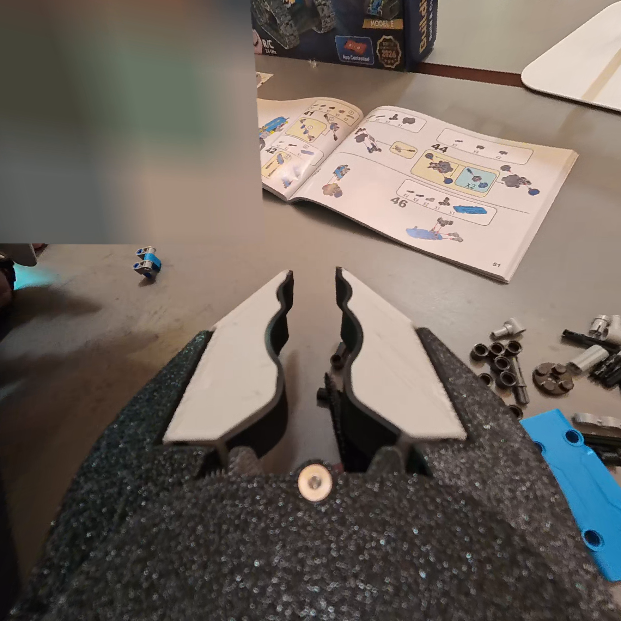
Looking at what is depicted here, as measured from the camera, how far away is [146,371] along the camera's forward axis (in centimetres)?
21.1

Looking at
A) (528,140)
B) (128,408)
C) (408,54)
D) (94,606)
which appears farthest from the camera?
(408,54)

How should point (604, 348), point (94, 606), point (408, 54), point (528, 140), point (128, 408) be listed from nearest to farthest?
1. point (94, 606)
2. point (128, 408)
3. point (604, 348)
4. point (528, 140)
5. point (408, 54)

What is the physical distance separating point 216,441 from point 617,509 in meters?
0.156

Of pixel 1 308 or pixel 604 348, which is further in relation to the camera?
pixel 1 308

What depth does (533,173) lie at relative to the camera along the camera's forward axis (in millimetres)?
199

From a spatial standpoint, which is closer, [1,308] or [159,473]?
[159,473]

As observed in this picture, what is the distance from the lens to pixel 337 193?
0.741 ft

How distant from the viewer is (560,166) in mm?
196

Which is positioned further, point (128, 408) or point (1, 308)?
point (1, 308)

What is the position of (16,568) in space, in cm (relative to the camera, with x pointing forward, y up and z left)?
(16.5, -14.1, 16.1)

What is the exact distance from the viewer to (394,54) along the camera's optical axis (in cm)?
29.7

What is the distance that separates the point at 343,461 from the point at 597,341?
14.4 centimetres

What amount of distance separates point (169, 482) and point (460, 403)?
2.61 inches

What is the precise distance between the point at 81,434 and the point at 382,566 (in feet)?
0.767

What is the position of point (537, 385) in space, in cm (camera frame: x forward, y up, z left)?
(14.3, -3.8, -11.6)

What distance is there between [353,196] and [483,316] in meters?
0.129

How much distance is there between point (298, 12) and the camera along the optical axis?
1.075 feet

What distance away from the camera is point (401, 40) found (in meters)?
0.281

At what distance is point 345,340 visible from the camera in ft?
0.371

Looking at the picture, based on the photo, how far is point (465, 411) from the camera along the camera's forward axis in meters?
0.068

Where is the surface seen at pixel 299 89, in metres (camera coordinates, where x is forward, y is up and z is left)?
(0.346, 0.276, 0.013)

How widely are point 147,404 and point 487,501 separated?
0.076 meters
